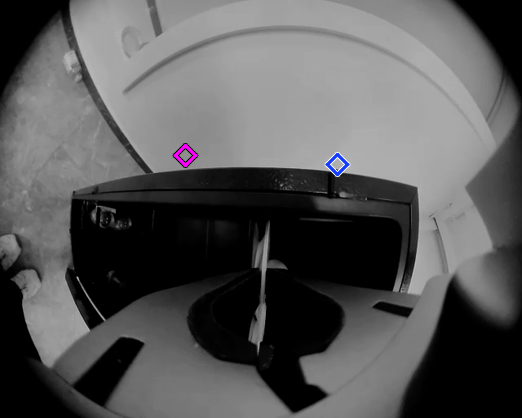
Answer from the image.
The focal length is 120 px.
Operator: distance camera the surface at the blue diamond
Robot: 0.499 m.
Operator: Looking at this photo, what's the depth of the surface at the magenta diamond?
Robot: 0.473 m.
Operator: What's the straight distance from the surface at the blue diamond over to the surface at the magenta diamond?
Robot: 0.697 m.
